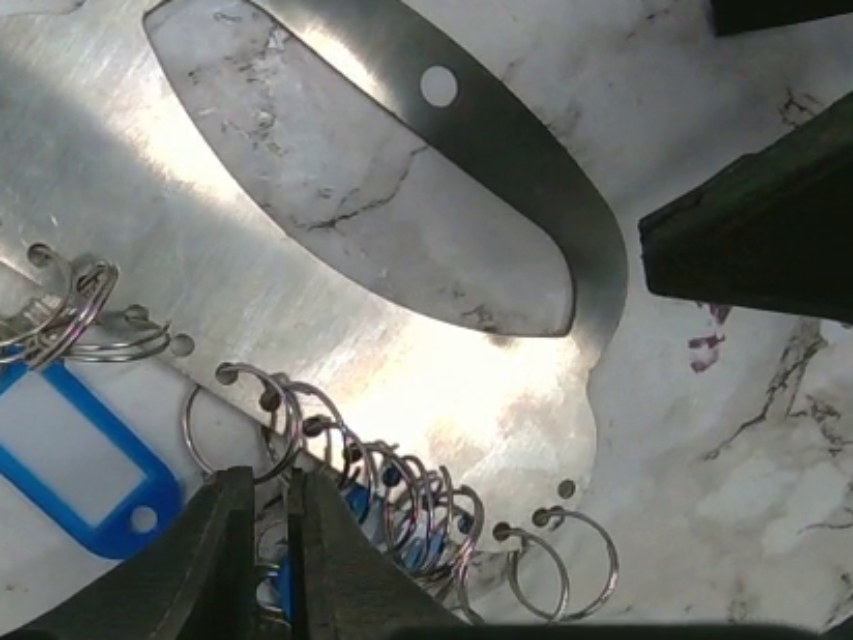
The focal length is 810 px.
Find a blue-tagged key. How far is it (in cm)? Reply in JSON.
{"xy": [38, 425], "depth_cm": 15.2}
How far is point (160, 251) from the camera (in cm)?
15.3
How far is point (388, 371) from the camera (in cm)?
16.6
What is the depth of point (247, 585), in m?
0.140
